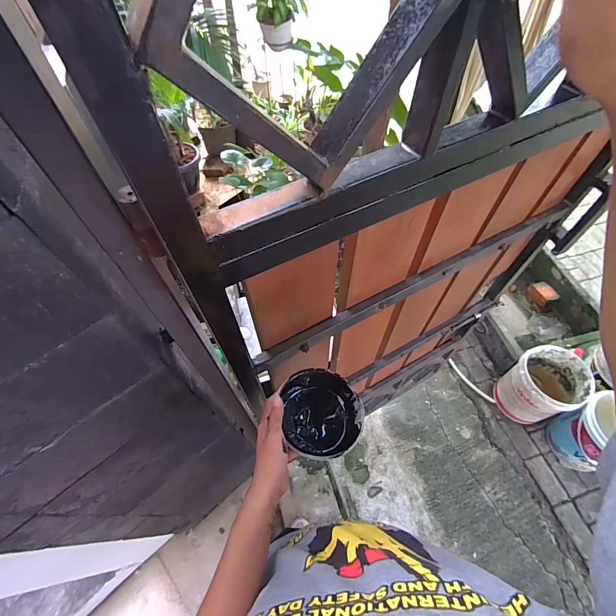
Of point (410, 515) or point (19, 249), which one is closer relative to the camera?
point (19, 249)

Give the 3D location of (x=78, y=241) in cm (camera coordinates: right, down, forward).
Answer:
(-24.1, -7.0, 35.2)

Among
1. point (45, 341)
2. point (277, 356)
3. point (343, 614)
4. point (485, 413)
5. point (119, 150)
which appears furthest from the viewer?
point (485, 413)

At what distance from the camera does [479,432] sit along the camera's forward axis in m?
1.751

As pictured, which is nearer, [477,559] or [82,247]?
[82,247]

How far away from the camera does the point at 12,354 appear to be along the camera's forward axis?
336 mm

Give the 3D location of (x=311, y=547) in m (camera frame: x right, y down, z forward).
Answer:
(0.004, 0.315, 0.441)

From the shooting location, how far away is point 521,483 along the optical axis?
161.4cm

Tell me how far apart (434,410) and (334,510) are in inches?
29.65

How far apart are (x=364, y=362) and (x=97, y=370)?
2.346 ft

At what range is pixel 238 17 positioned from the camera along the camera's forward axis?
214.3cm

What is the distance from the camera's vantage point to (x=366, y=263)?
1.774 ft

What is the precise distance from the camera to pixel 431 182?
43.3 cm

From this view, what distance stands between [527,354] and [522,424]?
14.95 inches

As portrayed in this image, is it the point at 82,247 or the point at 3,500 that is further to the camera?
the point at 3,500

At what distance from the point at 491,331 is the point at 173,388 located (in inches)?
73.04

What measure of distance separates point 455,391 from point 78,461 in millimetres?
1778

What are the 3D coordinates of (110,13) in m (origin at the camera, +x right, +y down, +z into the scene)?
(-0.102, -0.152, 0.173)

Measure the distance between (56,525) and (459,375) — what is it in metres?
1.813

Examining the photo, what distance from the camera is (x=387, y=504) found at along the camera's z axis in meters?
1.463

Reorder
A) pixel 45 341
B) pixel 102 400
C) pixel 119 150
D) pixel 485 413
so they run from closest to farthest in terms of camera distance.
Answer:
pixel 119 150
pixel 45 341
pixel 102 400
pixel 485 413

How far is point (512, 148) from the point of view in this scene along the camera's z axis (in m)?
0.462

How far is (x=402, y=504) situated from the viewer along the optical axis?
1468 millimetres
